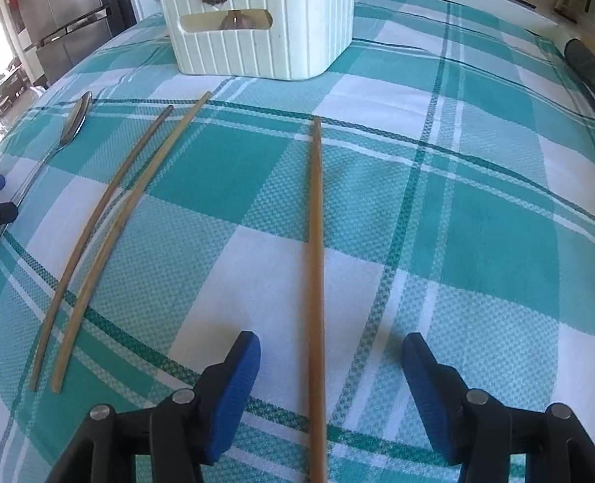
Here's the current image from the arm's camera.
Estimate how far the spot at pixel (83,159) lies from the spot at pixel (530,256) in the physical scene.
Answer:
About 33.6 cm
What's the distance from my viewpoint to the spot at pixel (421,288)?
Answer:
About 13.0 cm
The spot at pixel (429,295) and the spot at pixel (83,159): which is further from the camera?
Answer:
The spot at pixel (83,159)
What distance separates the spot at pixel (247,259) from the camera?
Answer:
About 14.5 cm
